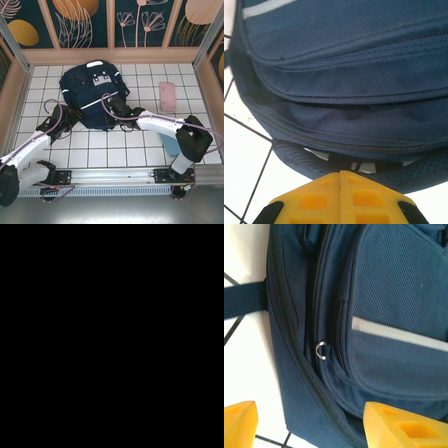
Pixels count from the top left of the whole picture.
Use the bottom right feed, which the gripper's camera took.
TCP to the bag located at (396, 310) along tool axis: 10.3 centimetres
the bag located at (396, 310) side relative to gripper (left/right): Right
